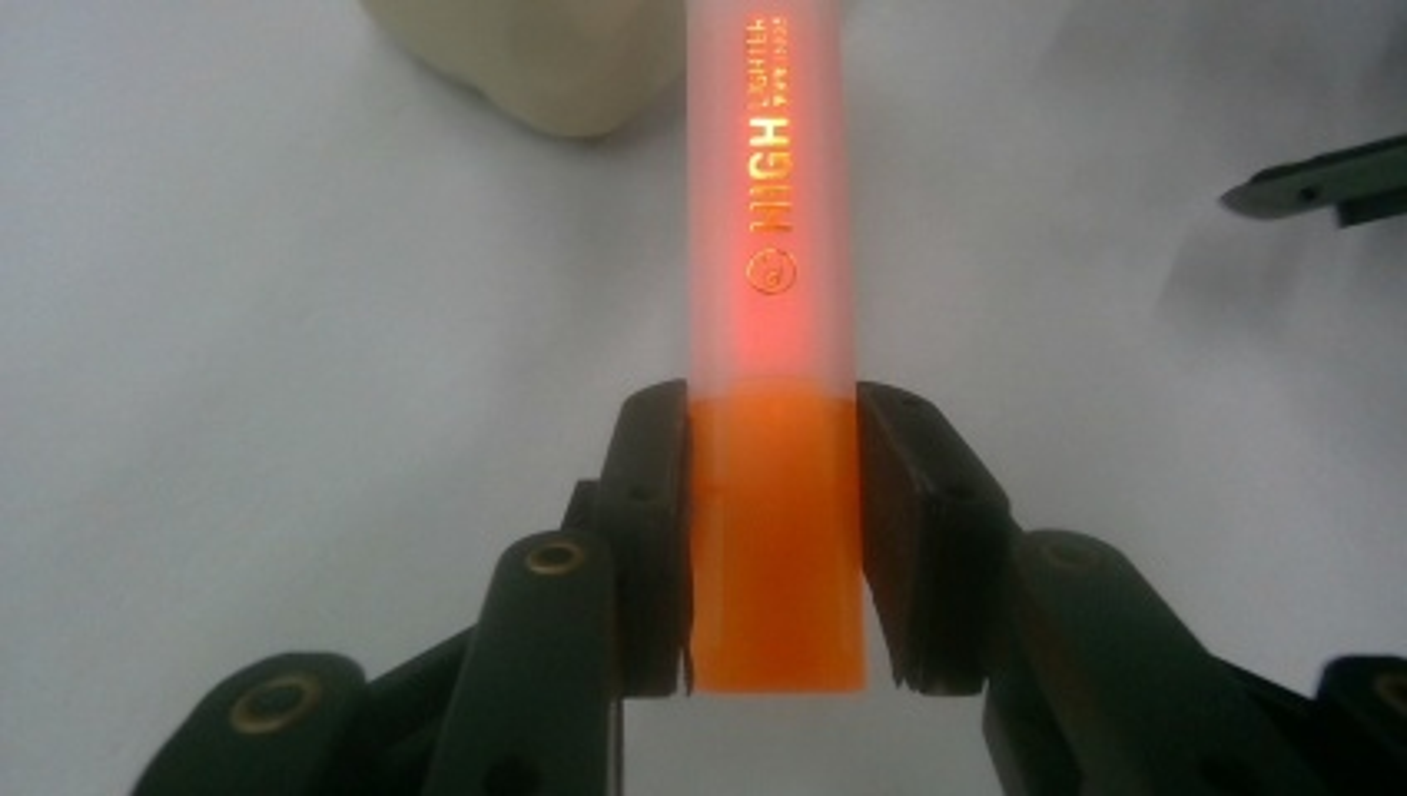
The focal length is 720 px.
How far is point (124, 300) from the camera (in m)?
0.156
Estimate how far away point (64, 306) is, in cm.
15.5
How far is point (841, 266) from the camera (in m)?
0.087
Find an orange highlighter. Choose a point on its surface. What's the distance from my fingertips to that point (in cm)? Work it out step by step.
Where the fingertips would meet: pixel (766, 446), depth ≈ 11.4 cm
Orange highlighter: pixel (774, 482), depth ≈ 8.1 cm
Forward = object depth − fingertip depth = 8.1 − 11.4 = -3.3 cm
Right of the fingertips ≈ -0.2 cm
Down from the fingertips ≈ 0.2 cm
Distance = √(forward² + right² + down²) = √((-3.3)² + (-0.2)² + 0.2²) = 3.3 cm
